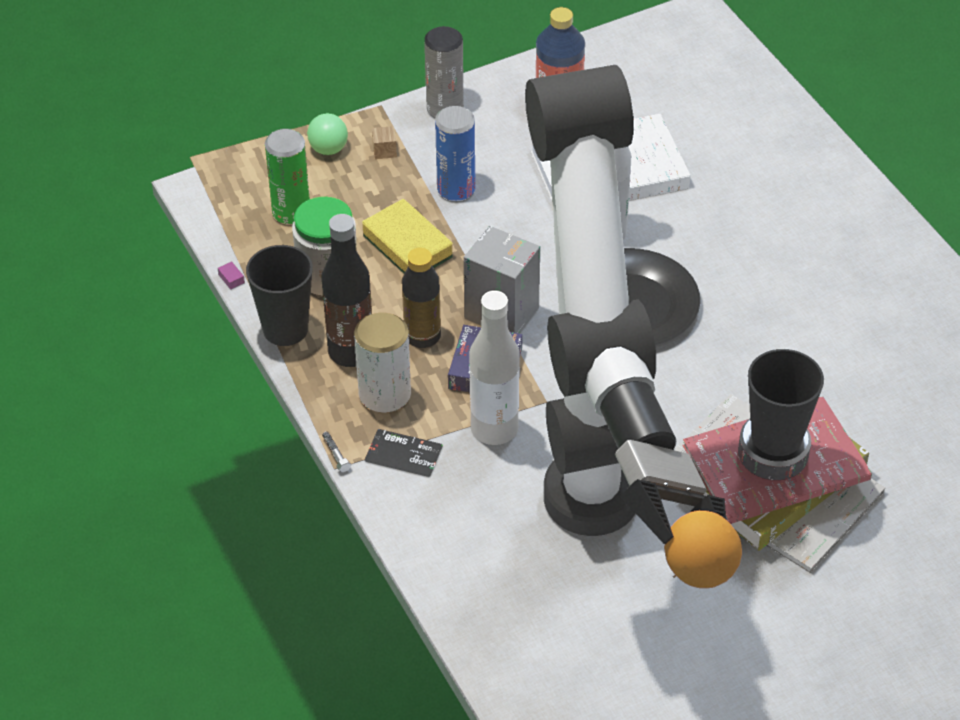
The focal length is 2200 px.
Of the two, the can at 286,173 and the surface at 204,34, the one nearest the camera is the can at 286,173.
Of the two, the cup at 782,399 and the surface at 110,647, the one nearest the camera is the cup at 782,399.
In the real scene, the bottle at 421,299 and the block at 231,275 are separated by 1.0 ft, point to point.
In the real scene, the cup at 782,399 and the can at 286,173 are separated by 2.4 ft, point to point.
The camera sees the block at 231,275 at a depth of 9.5 ft.
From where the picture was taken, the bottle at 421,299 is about 9.1 ft away.
